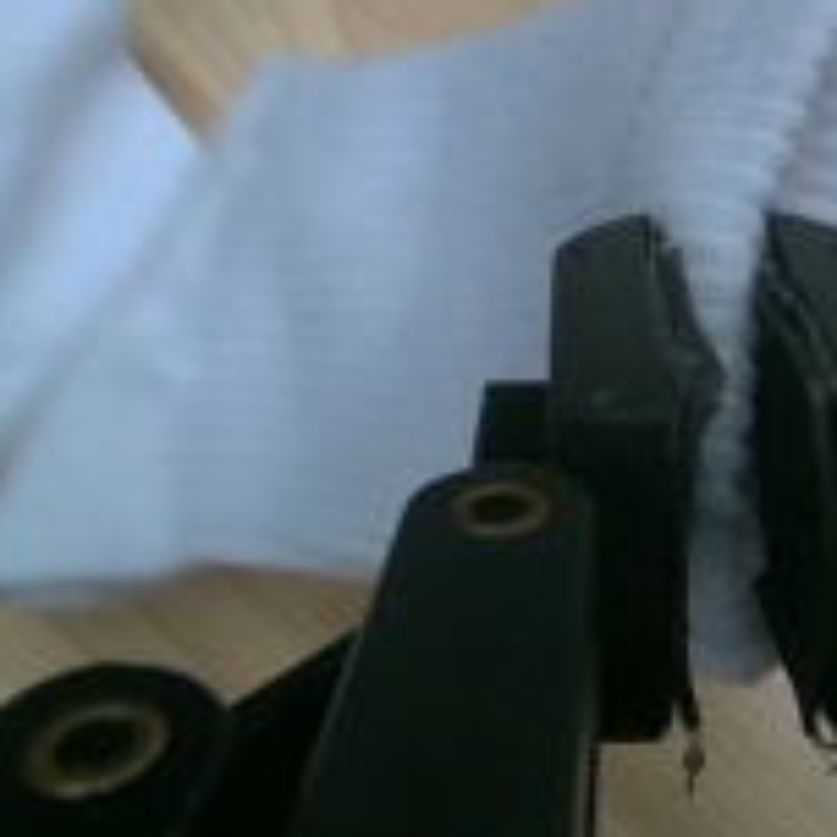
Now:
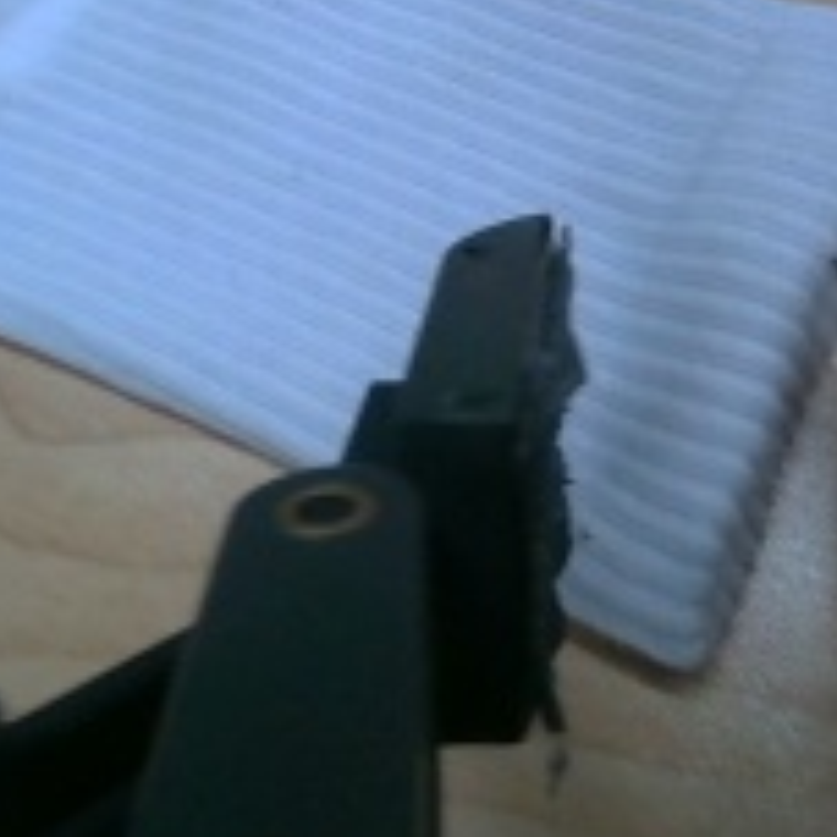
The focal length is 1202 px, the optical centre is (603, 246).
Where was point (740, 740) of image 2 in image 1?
out of view
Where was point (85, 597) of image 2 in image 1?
out of view
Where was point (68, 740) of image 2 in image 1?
on the gripper
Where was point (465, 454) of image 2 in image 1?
on the gripper
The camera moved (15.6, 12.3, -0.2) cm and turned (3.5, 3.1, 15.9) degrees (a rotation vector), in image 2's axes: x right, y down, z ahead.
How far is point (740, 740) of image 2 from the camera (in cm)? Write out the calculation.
In image 1: out of view, so can't triangulate
Estimated depth ≈ 11.4 cm
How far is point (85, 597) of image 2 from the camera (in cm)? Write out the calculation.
In image 1: out of view, so can't triangulate
Estimated depth ≈ 12.7 cm
